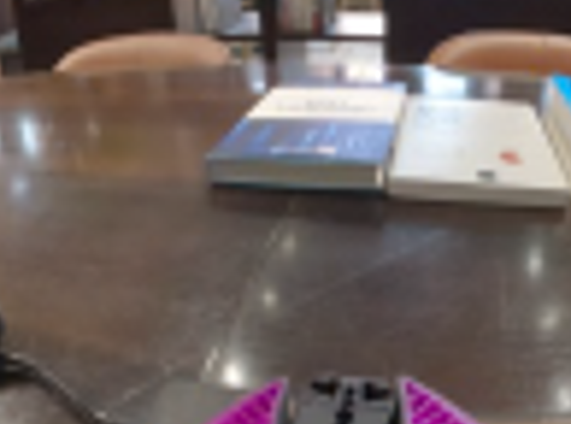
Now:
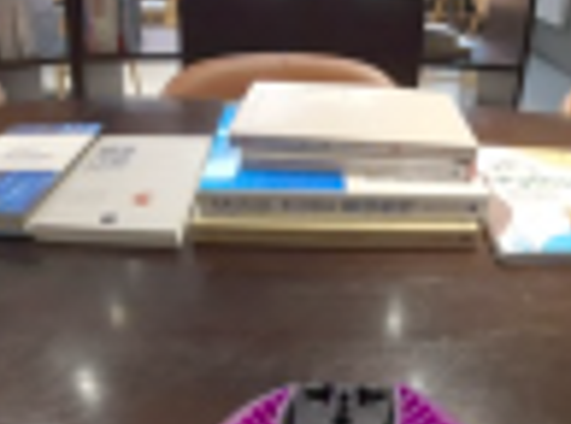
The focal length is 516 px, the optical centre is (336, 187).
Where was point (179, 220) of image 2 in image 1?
[567, 179]
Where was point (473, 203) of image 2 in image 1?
out of view
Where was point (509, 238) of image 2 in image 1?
out of view
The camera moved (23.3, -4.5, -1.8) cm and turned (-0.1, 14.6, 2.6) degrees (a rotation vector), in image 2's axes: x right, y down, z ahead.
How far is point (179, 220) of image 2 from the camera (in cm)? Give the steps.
Same point in image 1: (567, 179)
Lens distortion: too large to triangulate
Depth ≈ 47.0 cm
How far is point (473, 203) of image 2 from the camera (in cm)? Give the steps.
Same point in image 1: out of view, so can't triangulate
Depth ≈ 48.2 cm
